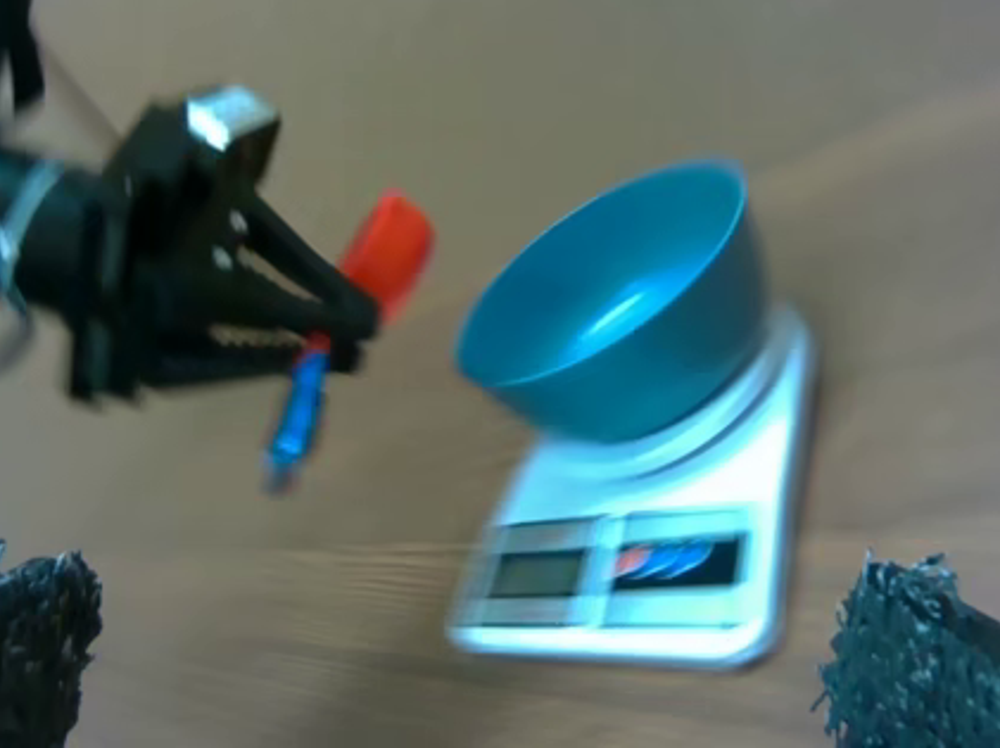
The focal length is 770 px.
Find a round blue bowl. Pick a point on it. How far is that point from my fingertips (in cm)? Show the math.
Where the fingertips would meet: pixel (474, 600), depth ≈ 9.5 cm
Round blue bowl: pixel (633, 369), depth ≈ 32.2 cm
Forward = object depth - fingertip depth = 32.2 - 9.5 = 22.7 cm
Right of the fingertips ≈ 6.6 cm
Down from the fingertips ≈ -1.3 cm
Straight-line distance = √(forward² + right² + down²) = √(22.7² + 6.6² + (-1.3)²) = 23.7 cm
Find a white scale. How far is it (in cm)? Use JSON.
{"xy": [628, 571], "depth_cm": 32.8}
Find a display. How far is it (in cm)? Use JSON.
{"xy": [538, 573], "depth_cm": 36.0}
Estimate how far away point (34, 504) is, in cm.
90.6
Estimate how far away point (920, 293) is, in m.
0.383
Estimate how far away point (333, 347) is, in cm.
28.9
